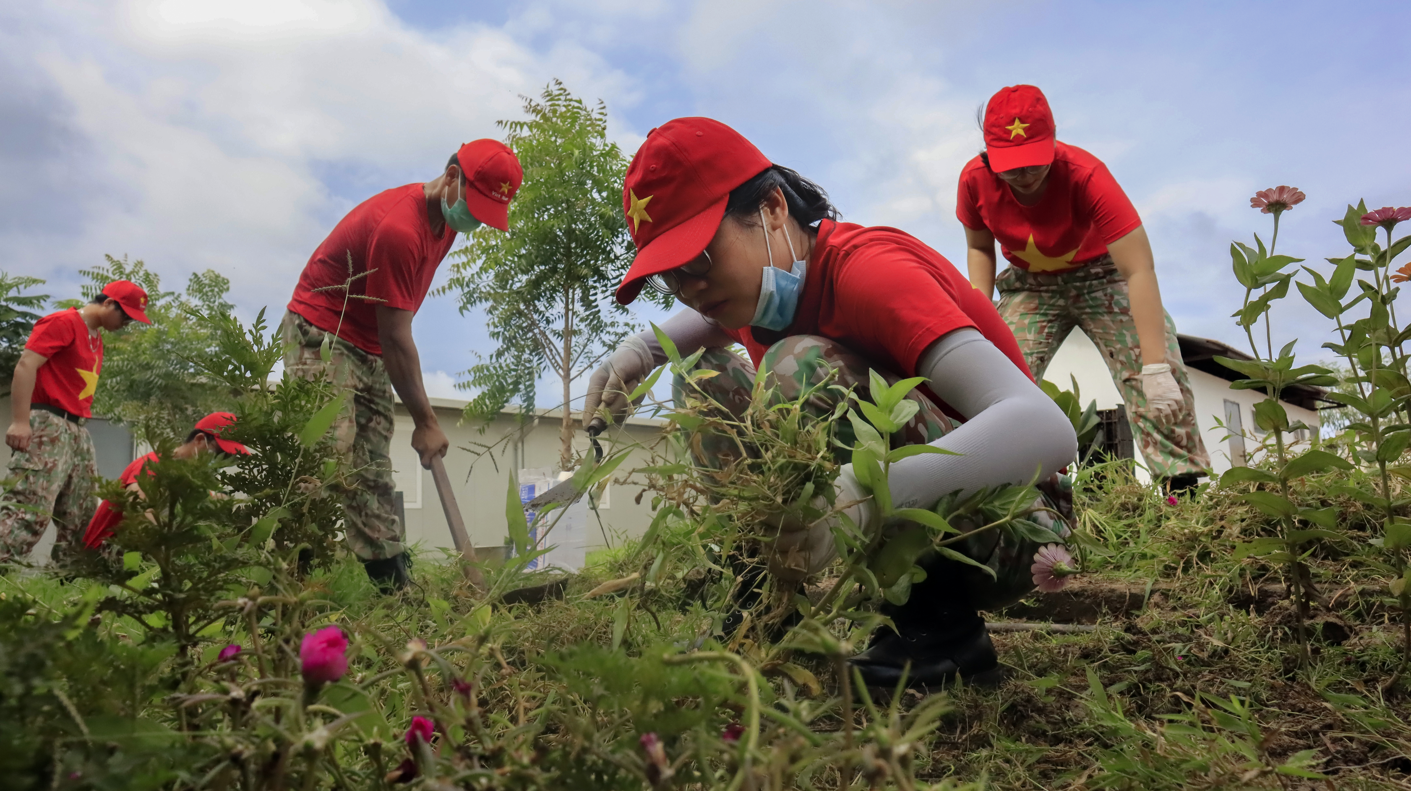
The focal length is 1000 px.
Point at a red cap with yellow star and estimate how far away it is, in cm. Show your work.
Position in the image: (682, 193)
Endpoints: (617, 299), (723, 124)
Apparent span = sqrt((723 - 617)^2 + (299 - 124)^2) = 205 px
Physical span ≈ 28.7 cm
Depth = focal length * physical span / apparent span = 1000 * 28.7 / 205 = 140.0 cm
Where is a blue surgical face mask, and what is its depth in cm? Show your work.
Position in the image: (778, 288)
Endpoints: (775, 330), (785, 229)
Apparent span = sqrt((785 - 775)^2 + (330 - 229)^2) = 101 px
Physical span ≈ 14.0 cm
Depth = focal length * physical span / apparent span = 1000 * 14.0 / 101 = 138.6 cm
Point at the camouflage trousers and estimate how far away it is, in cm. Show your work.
Position in the image: (926, 426)
Endpoints: (709, 350), (1030, 559)
Apparent span = sqrt((1030 - 709)^2 + (559 - 350)^2) = 383 px
Physical span ≈ 51.6 cm
Depth = focal length * physical span / apparent span = 1000 * 51.6 / 383 = 134.7 cm
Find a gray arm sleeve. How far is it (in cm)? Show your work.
Position in the image: (988, 429)
Endpoints: (927, 506), (1020, 371)
Apparent span = sqrt((1020 - 927)^2 + (506 - 371)^2) = 164 px
Physical span ≈ 18.5 cm
Depth = focal length * physical span / apparent span = 1000 * 18.5 / 164 = 112.8 cm
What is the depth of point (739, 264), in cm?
138.2
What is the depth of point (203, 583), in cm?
69.4
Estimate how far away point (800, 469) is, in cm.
89.6
